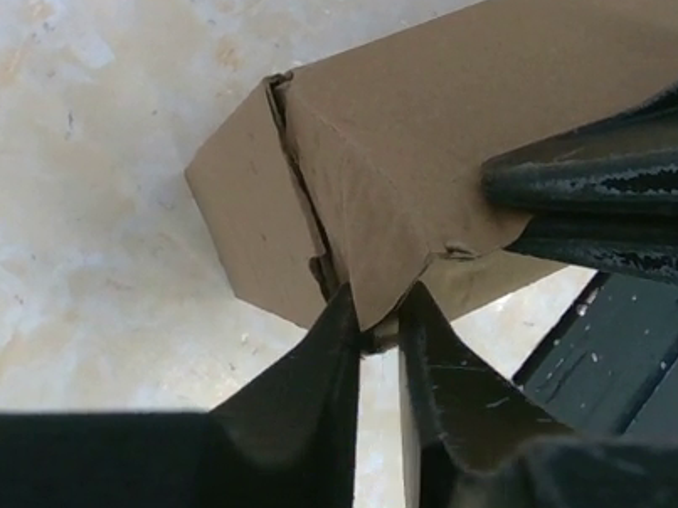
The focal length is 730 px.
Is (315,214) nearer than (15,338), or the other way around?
(315,214)

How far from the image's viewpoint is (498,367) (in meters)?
0.364

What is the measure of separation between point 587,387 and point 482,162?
284mm

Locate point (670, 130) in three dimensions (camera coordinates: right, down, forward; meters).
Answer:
(0.050, -0.019, 0.105)

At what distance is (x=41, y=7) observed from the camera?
300 mm

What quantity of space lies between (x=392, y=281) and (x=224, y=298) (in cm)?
20.6

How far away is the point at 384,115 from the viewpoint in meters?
0.132

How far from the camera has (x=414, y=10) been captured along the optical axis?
34.7 centimetres

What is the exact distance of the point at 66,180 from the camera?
0.305m

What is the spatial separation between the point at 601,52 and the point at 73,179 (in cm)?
23.1

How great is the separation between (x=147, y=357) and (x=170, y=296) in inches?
1.06

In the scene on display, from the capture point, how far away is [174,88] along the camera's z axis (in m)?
0.316

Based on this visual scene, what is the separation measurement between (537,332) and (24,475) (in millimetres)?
356

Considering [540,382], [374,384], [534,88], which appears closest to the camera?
[374,384]

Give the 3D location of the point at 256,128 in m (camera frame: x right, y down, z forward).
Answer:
(-0.018, -0.028, 0.161)

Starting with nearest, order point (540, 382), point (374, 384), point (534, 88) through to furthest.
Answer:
point (374, 384) < point (534, 88) < point (540, 382)

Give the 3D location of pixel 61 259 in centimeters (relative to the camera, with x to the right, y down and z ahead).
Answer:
(-11.3, 0.2, 30.5)

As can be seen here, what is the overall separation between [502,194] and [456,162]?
12 mm

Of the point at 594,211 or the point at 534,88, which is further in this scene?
the point at 534,88

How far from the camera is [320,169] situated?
140 mm

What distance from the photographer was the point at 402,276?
12.4 cm

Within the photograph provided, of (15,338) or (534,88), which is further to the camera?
(15,338)

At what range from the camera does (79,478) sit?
1.32 inches
